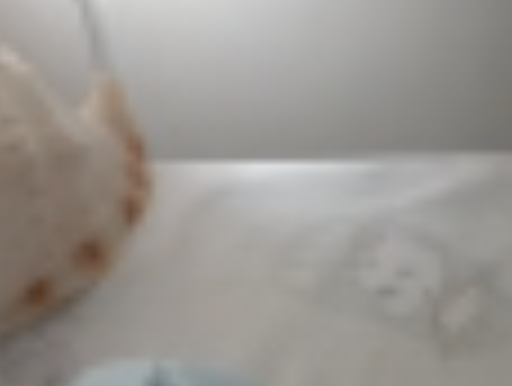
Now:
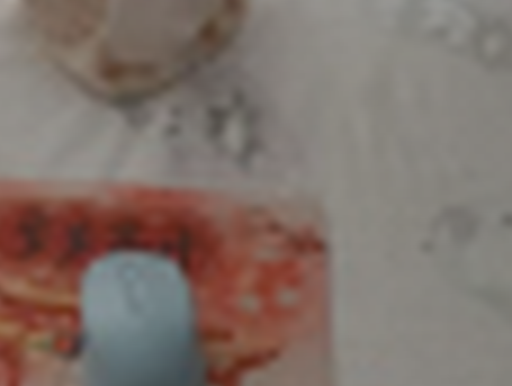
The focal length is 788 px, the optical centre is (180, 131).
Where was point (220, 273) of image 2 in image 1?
out of view
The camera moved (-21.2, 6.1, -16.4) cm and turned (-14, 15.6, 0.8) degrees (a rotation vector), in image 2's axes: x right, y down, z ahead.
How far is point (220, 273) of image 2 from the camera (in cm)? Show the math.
Same point in image 1: out of view, so can't triangulate
Depth ≈ 45.3 cm
